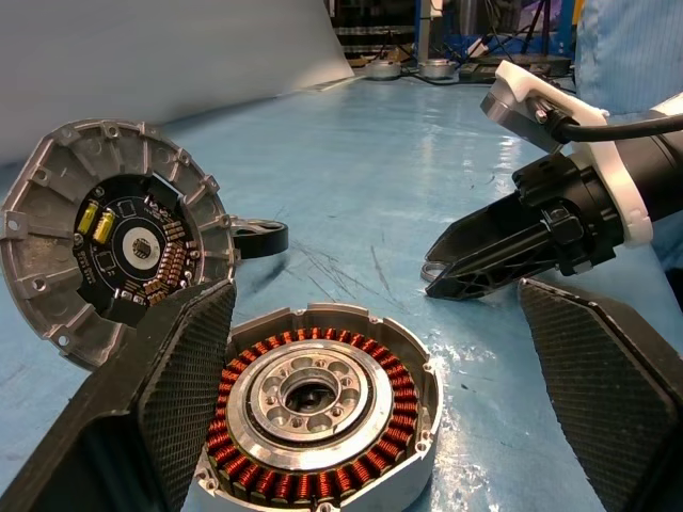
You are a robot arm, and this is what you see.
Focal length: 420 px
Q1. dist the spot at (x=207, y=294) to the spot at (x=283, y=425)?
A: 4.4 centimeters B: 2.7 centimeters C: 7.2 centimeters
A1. C: 7.2 centimeters

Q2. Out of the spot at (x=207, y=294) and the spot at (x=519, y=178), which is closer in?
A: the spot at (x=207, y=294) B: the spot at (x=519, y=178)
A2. A: the spot at (x=207, y=294)

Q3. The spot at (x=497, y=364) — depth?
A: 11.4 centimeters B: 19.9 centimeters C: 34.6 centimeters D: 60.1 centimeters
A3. B: 19.9 centimeters

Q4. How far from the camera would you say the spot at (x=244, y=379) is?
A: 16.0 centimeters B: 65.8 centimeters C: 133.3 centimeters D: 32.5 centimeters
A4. A: 16.0 centimeters

